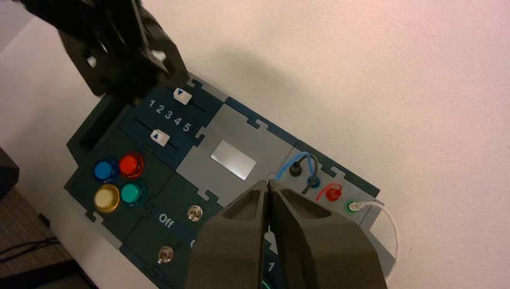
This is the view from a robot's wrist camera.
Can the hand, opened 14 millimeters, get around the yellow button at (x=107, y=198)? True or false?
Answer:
False.
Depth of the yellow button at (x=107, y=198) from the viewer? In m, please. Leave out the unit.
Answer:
0.292
